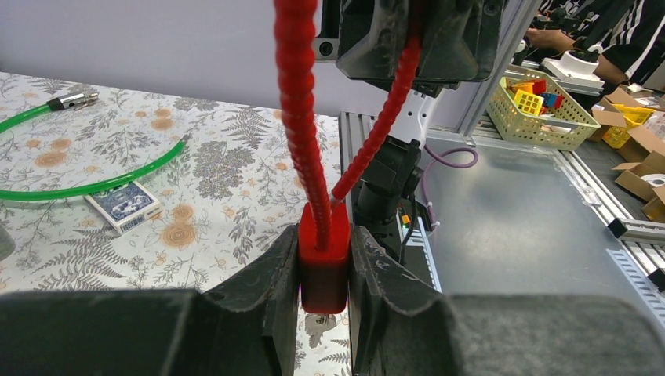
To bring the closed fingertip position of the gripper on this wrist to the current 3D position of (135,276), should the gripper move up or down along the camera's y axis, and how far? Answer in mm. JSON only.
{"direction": "down", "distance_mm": 86}

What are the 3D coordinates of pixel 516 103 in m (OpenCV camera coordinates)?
(0.463, -0.225, 0.850)

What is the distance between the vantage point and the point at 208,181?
550 mm

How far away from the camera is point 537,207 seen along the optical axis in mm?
646

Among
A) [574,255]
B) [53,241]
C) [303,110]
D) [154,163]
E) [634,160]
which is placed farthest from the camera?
[634,160]

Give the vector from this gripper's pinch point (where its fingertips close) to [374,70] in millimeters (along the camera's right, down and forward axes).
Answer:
(17, -64, -25)

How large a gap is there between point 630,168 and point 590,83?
5.963 feet

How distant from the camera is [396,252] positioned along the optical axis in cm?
49.2

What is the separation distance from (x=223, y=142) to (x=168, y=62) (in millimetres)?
235

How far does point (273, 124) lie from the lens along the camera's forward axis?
0.701 m

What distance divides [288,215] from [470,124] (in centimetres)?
50.4

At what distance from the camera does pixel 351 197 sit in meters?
0.574

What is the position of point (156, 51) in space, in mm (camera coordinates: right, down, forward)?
(-362, -286, 681)

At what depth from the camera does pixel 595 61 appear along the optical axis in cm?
114.4

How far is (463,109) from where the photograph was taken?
77.7cm

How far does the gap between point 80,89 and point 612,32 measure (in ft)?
5.122

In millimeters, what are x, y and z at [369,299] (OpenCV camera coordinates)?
(8, 25, 79)

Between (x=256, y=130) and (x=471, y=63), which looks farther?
(x=256, y=130)

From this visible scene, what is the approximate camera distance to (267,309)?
0.066 m

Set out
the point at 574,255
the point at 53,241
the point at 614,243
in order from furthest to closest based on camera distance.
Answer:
1. the point at 614,243
2. the point at 574,255
3. the point at 53,241

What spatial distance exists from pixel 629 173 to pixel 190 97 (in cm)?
290.7

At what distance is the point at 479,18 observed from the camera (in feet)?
0.398

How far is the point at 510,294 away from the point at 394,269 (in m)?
0.475

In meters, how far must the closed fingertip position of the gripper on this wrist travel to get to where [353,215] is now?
0.400

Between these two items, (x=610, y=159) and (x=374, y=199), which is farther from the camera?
(x=610, y=159)

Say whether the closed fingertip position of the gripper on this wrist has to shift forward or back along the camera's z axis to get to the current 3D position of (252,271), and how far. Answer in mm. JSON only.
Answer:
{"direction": "back", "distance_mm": 58}

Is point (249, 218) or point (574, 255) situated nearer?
point (249, 218)
